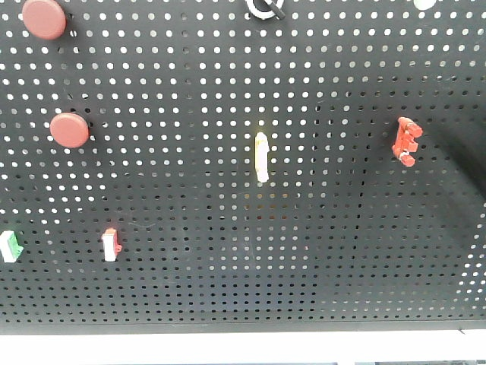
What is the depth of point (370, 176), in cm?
45.5
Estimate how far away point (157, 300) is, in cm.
53.4
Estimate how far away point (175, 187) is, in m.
0.455
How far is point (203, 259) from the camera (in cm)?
50.4
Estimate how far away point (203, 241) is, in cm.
49.1
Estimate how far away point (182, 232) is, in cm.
48.3
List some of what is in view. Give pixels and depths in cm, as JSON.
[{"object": "upper red round button", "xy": [45, 20], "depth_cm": 34.8}]
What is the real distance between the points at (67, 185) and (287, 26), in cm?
31.3
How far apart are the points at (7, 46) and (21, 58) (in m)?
0.017
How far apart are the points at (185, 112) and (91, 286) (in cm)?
28.9
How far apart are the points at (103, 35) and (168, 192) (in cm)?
18.6
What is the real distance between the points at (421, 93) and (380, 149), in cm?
7.4
